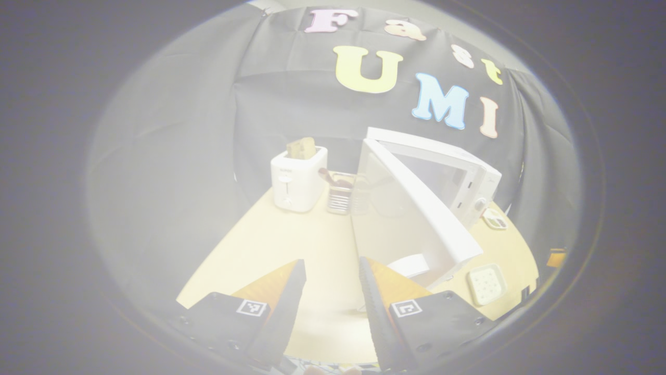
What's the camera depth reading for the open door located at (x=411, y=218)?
Around 156 millimeters
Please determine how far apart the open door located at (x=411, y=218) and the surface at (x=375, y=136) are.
Around 369 millimeters
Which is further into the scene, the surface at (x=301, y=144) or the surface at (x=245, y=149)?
The surface at (x=245, y=149)
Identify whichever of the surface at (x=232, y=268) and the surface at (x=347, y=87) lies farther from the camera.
The surface at (x=347, y=87)
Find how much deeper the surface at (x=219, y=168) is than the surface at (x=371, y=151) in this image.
Around 368 millimeters
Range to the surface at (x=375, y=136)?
Around 453 millimeters
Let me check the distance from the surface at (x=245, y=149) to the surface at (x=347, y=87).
Around 649 millimeters
